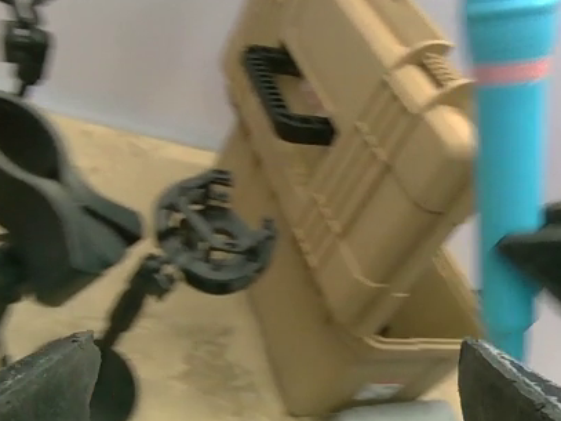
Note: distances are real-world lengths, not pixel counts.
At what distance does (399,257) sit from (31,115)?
30.0 cm

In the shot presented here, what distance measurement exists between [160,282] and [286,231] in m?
0.255

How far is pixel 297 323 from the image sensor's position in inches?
26.32

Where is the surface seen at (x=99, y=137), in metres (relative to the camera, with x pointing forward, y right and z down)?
(0.882, -0.261, -0.105)

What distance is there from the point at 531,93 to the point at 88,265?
21.5 cm

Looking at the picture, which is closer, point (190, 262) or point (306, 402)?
point (190, 262)

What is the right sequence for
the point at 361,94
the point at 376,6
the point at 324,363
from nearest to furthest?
1. the point at 361,94
2. the point at 376,6
3. the point at 324,363

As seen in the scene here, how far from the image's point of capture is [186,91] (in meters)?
0.945

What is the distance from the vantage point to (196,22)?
871mm

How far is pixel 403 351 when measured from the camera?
58.0 centimetres

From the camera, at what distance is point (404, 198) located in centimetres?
45.8

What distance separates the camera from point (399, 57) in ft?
1.579

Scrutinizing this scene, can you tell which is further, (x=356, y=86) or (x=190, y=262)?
(x=356, y=86)

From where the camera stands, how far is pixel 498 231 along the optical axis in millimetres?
289

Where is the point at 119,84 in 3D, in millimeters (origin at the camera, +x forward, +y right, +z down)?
(900, -237, -184)

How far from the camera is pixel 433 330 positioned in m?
0.757

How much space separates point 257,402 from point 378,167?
0.326 meters

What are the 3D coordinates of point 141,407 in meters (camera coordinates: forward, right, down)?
(0.584, -0.138, 0.196)

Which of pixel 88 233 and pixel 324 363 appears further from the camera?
pixel 324 363

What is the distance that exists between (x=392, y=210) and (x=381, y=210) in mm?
13

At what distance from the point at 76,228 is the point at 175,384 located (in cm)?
39.3

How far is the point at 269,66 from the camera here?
627mm

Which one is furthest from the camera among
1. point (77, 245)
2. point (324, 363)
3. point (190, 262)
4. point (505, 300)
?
point (324, 363)
